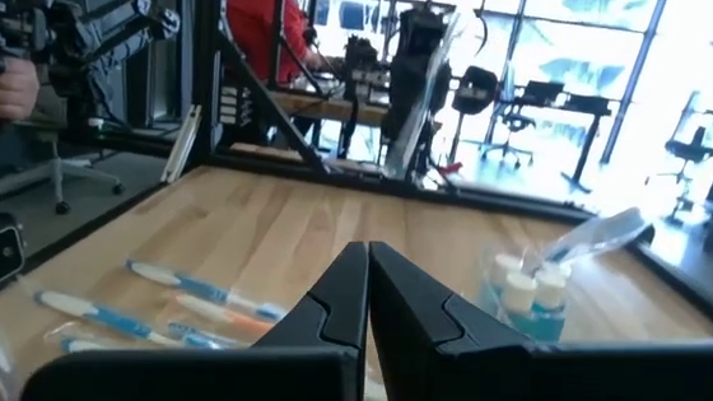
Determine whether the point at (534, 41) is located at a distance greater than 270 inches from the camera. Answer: no
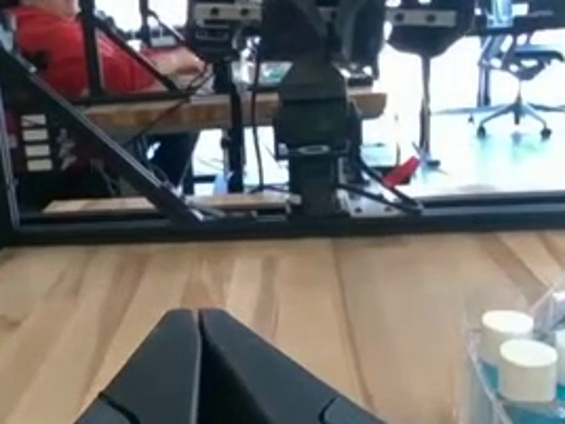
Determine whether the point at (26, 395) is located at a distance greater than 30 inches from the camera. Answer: no
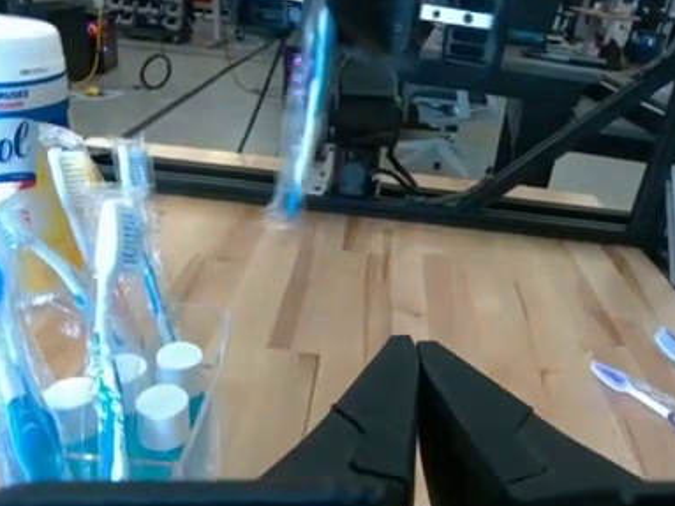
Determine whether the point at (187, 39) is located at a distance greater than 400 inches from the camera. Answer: no
